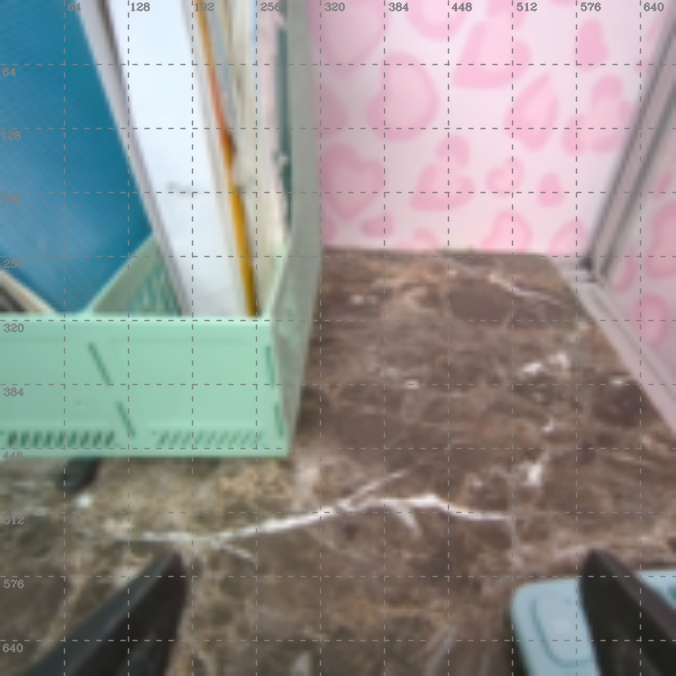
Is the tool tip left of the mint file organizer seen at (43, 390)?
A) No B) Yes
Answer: A)
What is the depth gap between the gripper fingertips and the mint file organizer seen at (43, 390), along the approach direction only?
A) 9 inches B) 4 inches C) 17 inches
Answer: B)
